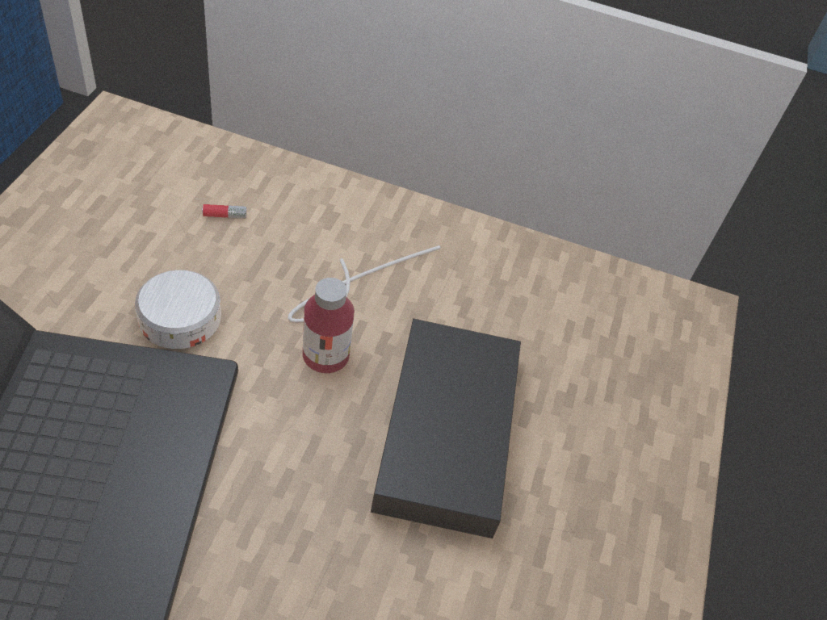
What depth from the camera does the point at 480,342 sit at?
0.90 meters

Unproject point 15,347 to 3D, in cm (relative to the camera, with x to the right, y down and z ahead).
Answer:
(-38.8, 3.7, 84.7)

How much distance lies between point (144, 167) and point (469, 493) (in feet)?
1.89

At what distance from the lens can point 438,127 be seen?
1.39m

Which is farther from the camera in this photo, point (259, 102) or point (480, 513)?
point (259, 102)

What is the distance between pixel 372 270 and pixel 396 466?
0.27 meters

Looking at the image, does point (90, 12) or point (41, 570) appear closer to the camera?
point (41, 570)

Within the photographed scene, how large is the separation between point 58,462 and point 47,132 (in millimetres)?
1839

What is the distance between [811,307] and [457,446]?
5.950 ft

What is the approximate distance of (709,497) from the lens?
86.1 cm

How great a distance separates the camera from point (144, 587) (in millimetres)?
725

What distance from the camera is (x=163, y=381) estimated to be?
2.801 ft

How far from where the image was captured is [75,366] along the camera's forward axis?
0.85m

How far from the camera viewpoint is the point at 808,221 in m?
2.54

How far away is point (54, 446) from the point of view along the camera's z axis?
79.6 cm

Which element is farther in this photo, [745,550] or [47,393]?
[745,550]

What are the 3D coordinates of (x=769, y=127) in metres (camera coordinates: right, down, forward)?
(0.493, -0.254, 1.202)

